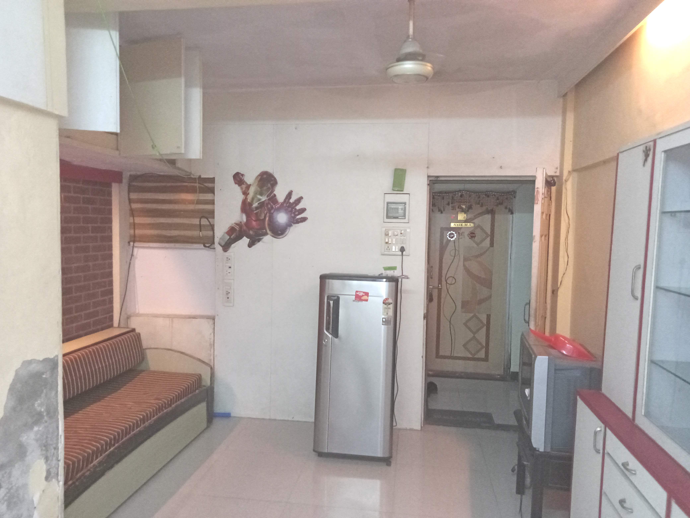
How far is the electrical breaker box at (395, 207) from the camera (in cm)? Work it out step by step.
Endpoints: (396, 192), (396, 222)
Physical size: about 23.3 cm
Size in pixels = 222 - 192 = 30 px
Focal length: about 560 px
Depth = focal length * physical size / size in pixels = 560 * 23.3 / 30 = 434.9 cm
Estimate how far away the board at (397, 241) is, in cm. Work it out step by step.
Endpoints: (381, 241), (410, 241)
Physical size: about 22.4 cm
Size in pixels = 410 - 381 = 29 px
Depth = focal length * physical size / size in pixels = 560 * 22.4 / 29 = 432.6 cm
